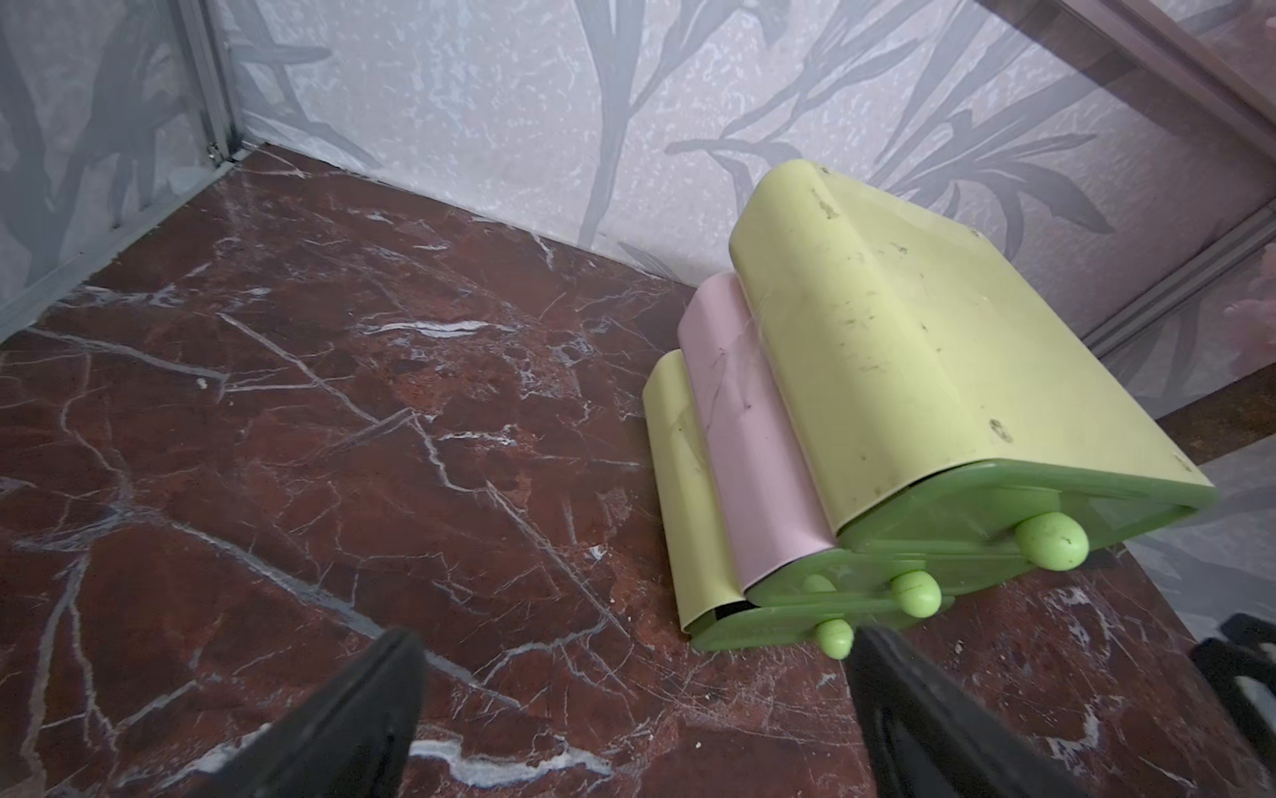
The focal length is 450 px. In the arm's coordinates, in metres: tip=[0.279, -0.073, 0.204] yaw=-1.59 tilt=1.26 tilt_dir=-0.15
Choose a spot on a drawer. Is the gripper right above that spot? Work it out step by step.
Drawer: at (899, 346)
Going straight down, the gripper lands at: (495, 772)
Error right in the image ≈ 0.103 m
Error up in the image ≈ 0.108 m
Image right, in the arm's axes = (cos(yaw), sin(yaw)) = (cos(-1.59), sin(-1.59)) = (-0.019, -1.000)
Image up, in the arm's axes = (-sin(yaw), cos(yaw)) = (1.000, -0.019)
Move = error right × image right + error up × image up = 0.103 × (-0.019, -1.000) + 0.108 × (1.000, -0.019) = (0.106, -0.105) m
Target = tip + move = (0.279, -0.073) + (0.106, -0.105) = (0.385, -0.178) m
Distance to move = √(0.106² + (-0.105)²) = 0.149 m
Lined up (within 0.02 m)? 0.149 ≥ 0.02, so no
